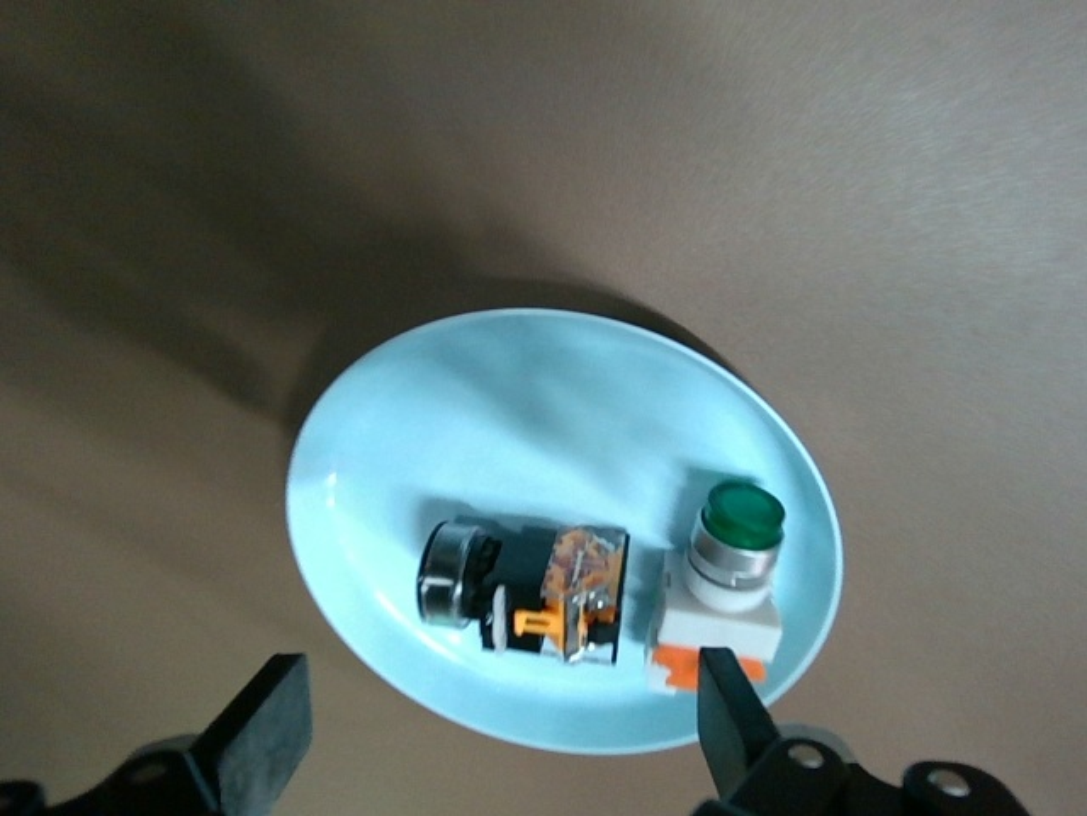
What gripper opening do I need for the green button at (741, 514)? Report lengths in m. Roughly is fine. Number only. 0.02
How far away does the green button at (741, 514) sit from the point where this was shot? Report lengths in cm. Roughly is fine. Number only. 19
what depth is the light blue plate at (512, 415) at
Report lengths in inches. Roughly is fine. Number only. 8
